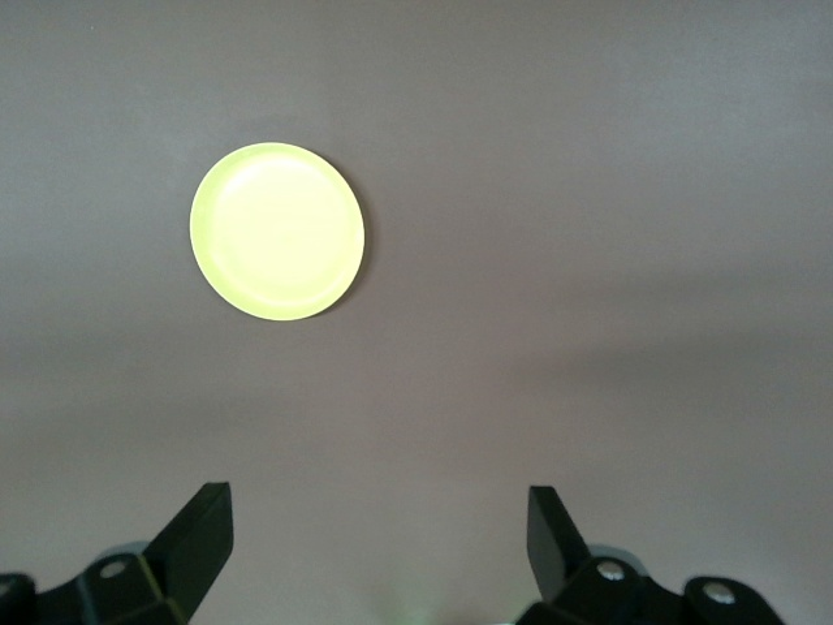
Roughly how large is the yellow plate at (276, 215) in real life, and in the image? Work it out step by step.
True size ~ 18.7 cm
Opposite edges: (277, 143), (277, 319)
Apparent size = 319 - 143 = 176 px
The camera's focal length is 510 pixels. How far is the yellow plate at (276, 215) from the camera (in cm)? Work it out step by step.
Distance = focal length * true size / apparent size = 510 * 18.7 / 176 = 54.2 cm
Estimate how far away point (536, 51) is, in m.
0.497
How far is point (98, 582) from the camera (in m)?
0.100
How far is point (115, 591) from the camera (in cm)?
9.8
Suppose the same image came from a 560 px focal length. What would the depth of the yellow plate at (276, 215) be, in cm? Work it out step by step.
Distance = focal length * true size / apparent size = 560 * 18.7 / 176 = 59.5 cm
